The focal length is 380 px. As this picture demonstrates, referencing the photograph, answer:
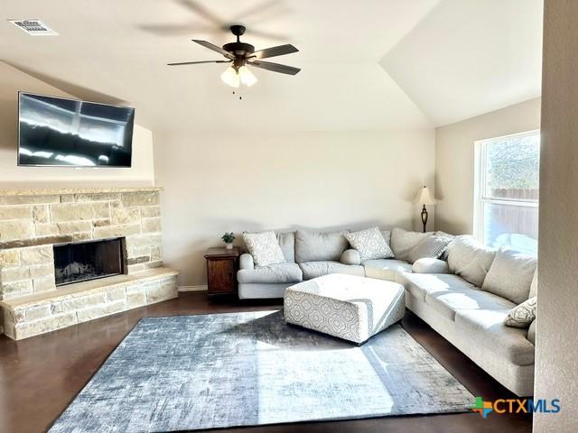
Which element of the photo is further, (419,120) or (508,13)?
(419,120)

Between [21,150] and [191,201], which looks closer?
[21,150]

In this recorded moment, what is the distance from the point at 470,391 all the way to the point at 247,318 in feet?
7.63

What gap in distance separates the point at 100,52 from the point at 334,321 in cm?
343

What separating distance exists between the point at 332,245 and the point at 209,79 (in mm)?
2689

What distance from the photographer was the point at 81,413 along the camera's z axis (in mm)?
2543

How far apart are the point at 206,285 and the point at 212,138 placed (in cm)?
214

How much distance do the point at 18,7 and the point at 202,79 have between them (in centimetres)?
189

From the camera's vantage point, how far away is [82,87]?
441 centimetres

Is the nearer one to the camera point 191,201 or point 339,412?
point 339,412

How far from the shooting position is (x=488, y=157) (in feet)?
15.1

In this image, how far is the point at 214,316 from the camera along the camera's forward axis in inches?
173

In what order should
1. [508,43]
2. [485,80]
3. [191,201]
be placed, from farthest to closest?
1. [191,201]
2. [485,80]
3. [508,43]

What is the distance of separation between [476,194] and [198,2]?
378cm

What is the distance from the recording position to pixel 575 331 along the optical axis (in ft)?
3.57

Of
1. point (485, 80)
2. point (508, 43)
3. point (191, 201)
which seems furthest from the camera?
point (191, 201)

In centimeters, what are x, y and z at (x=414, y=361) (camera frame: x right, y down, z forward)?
(104, 120, 317)

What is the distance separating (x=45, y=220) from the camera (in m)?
4.29

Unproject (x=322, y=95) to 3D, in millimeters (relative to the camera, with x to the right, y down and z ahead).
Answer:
(428, -1534, 4836)

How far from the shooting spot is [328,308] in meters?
3.61

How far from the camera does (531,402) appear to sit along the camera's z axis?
253 centimetres

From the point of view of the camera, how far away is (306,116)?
5.30m

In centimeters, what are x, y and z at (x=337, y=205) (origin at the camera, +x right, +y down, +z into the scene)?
(73, -17, 580)
